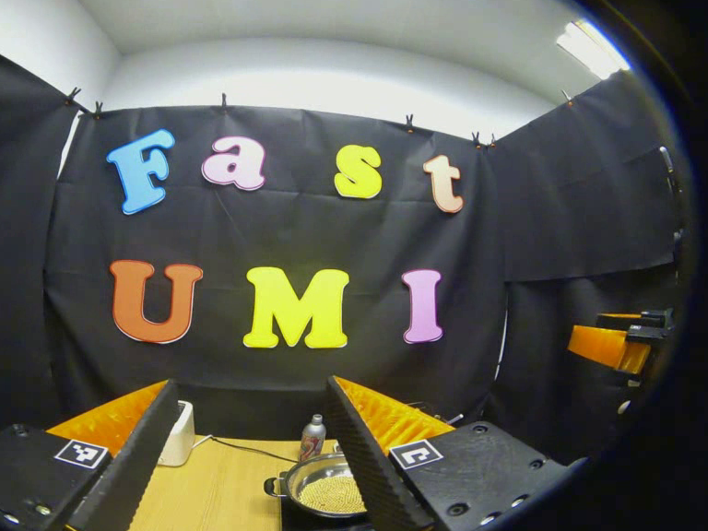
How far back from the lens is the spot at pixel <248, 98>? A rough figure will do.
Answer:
1071 millimeters
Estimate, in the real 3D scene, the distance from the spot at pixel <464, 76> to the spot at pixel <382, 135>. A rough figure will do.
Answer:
1265 millimeters
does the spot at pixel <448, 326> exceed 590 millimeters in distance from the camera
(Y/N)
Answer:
Y
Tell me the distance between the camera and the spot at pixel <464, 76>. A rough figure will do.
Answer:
1628 millimeters
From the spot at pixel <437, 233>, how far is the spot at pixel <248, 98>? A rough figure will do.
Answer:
1052 millimeters
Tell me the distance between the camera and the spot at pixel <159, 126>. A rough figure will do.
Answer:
849 millimeters
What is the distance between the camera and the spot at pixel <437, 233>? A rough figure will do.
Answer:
1157 millimeters
